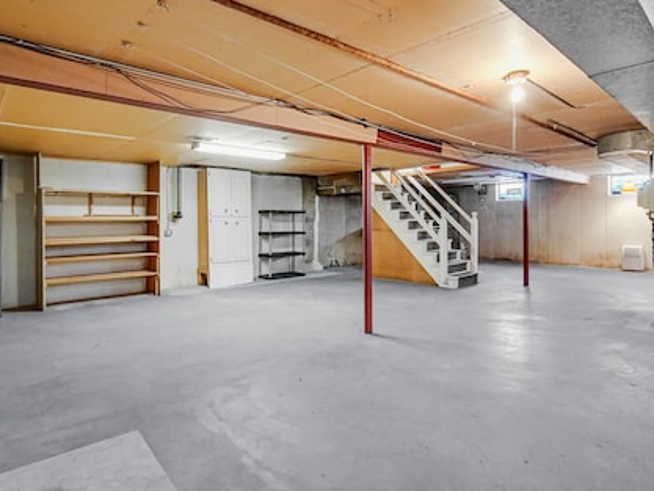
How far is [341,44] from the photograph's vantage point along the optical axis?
2308mm

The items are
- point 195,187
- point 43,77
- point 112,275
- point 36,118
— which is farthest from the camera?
point 195,187

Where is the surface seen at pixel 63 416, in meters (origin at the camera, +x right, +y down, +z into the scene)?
(-1.54, 0.99, 2.60)

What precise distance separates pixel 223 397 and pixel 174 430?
0.43m

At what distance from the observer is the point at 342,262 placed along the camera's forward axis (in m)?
10.00

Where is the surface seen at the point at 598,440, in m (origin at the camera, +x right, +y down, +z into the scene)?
(1.40, 0.99, 2.08)

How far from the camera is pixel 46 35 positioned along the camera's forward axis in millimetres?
2310

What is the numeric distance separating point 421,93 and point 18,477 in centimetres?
332

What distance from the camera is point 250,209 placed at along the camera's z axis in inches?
305

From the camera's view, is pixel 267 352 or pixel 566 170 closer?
pixel 267 352

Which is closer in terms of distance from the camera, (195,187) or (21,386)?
(21,386)

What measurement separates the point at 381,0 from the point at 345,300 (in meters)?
4.49

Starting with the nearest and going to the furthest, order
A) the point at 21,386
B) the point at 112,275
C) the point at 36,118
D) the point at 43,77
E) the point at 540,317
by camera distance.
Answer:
the point at 43,77, the point at 21,386, the point at 36,118, the point at 540,317, the point at 112,275

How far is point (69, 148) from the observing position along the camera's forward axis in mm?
5368

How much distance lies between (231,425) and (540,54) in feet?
9.33

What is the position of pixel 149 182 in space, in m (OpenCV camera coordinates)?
(-2.80, -1.03, 6.73)

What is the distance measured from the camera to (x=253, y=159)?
21.5 ft

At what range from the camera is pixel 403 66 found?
261cm

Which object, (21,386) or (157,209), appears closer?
(21,386)

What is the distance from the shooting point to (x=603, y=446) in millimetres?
2022

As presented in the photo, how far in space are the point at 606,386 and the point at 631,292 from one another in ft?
14.2

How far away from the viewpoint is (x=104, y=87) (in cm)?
269

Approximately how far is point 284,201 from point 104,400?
245 inches
